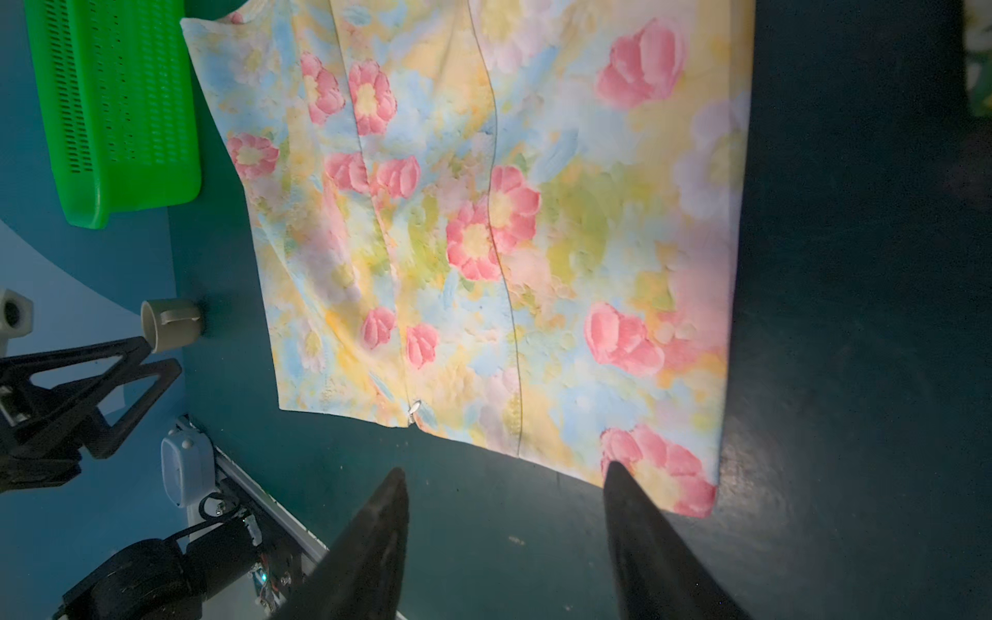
Looking at this image, would you say the pink flower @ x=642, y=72 sits to the right of the gripper? Return a boolean.
Answer:
true
If the pink flower were picked up and set down at the flowered cloth @ x=487, y=160, which way would it have moved across the image: left or right?
Answer:
left
Should the gripper move down or up in the image if it needs to close in on the pink flower?
Answer:
up
To steer the gripper toward the flowered cloth @ x=487, y=160, which vertical direction in the image is correct?
Answer:
up
